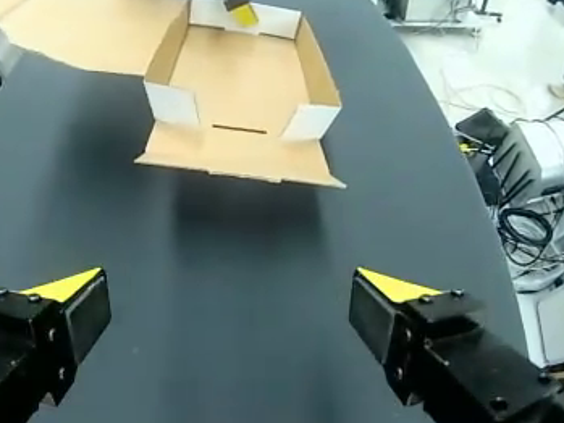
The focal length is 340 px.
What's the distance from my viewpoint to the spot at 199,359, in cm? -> Somewhere near 25.4 centimeters.
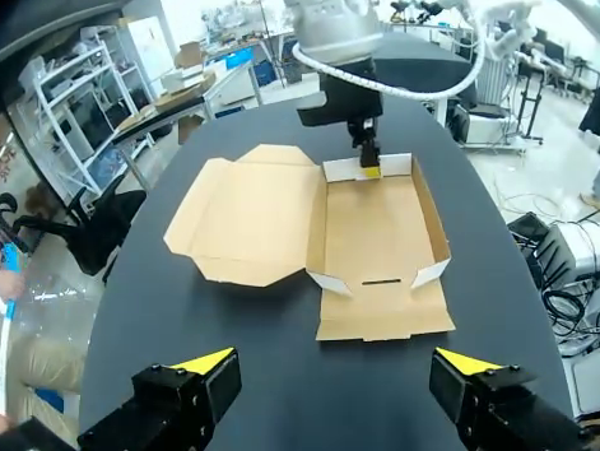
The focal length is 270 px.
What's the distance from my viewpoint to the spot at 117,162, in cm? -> Somewhere near 247.2 centimeters.
